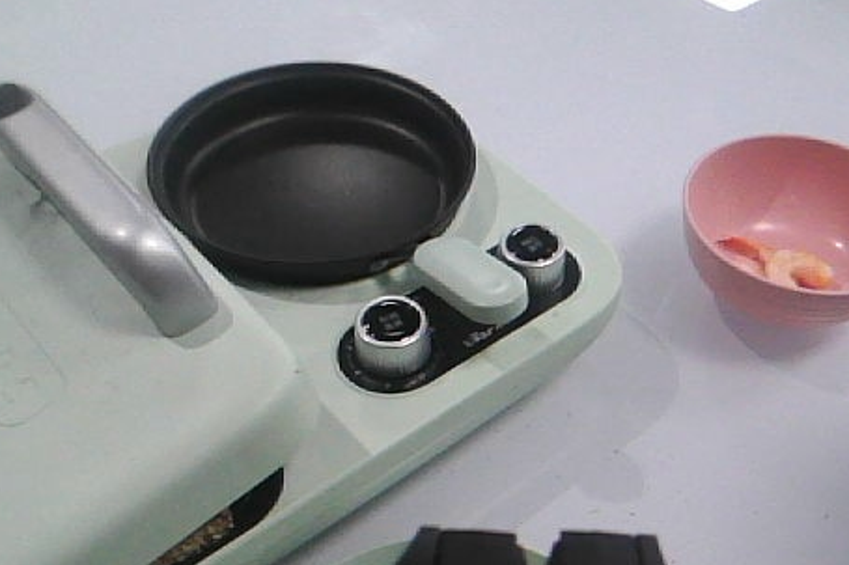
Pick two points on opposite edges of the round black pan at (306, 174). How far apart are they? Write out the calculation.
Actual size ≈ 16.4 cm
Edges: (148, 174), (473, 174)
Size in pixels = 473 − 148 = 325 px
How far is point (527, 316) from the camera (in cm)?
44.2
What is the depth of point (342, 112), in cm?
54.2
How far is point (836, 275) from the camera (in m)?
0.55
